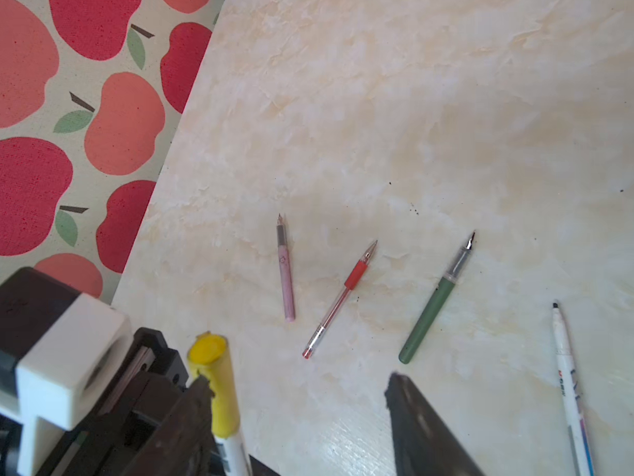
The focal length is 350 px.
1. Seen from the wrist camera, should the robot steer its gripper right or left to retreat from the dark green pen @ x=450, y=277?
a. right
b. left
b. left
2. Drawing a vertical line through the dark green pen @ x=450, y=277, how many of the yellow cap @ x=209, y=361 and the dark green pen @ x=450, y=277 lie strictly to its right in the picture: none or one?
a. one
b. none
b. none
3. In a depth map coloured red for near and blue for far, would the dark green pen @ x=450, y=277 be redder than the yellow cap @ x=209, y=361?
a. no
b. yes
a. no
4. Rotate the picture 90 degrees anticlockwise: which edge, top or bottom, is the yellow cap @ x=209, y=361 now closer to?
a. top
b. bottom
b. bottom
